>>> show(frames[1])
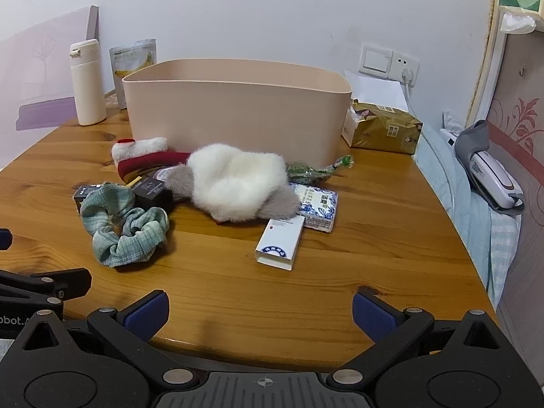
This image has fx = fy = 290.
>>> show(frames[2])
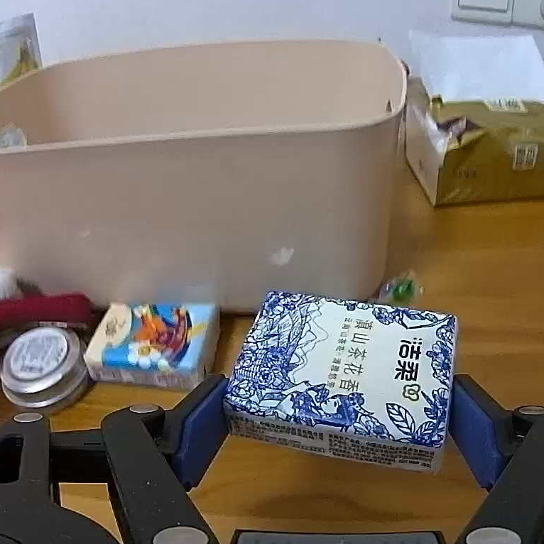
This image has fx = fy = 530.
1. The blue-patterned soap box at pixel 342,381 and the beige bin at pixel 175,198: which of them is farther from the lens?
the beige bin
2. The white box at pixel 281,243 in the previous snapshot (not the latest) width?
Something like 1.2 in.
